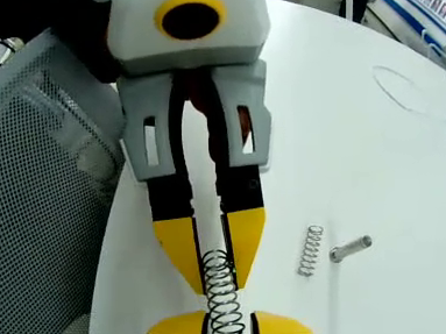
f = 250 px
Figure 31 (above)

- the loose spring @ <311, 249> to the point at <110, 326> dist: 21.0 cm
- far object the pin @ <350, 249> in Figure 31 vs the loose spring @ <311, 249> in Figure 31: The loose spring
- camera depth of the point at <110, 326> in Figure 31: 17.2 cm
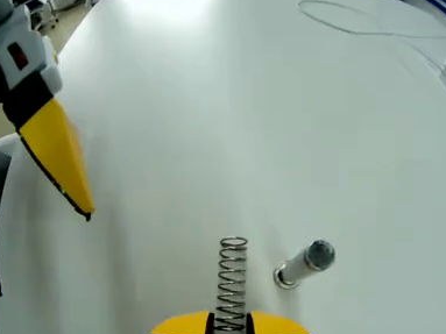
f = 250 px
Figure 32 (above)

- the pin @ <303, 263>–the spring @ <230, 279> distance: 5.8 cm
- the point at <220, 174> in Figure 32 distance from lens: 16.5 cm
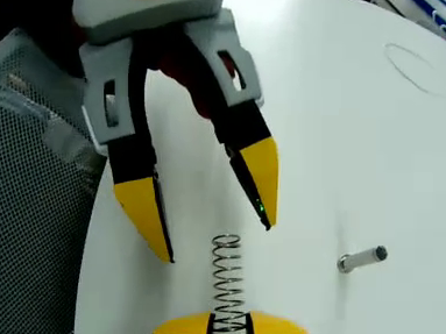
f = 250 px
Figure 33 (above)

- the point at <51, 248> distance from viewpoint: 18.8 cm
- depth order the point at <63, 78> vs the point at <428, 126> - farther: The point at <428, 126>
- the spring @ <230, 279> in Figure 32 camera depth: 12.5 cm
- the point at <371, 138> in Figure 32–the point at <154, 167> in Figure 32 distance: 17.8 cm
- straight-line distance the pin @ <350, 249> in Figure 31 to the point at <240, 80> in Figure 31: 17.1 cm
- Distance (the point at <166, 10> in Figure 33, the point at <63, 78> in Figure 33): 15.9 cm
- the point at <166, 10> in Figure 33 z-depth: 10.2 cm
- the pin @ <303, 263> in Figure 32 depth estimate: 8.1 cm
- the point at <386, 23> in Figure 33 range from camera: 44.4 cm
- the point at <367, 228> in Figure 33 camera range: 20.1 cm
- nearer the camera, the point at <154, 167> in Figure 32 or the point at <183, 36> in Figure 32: The point at <154, 167> in Figure 32
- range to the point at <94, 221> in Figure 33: 20.5 cm
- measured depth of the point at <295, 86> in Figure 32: 21.6 cm
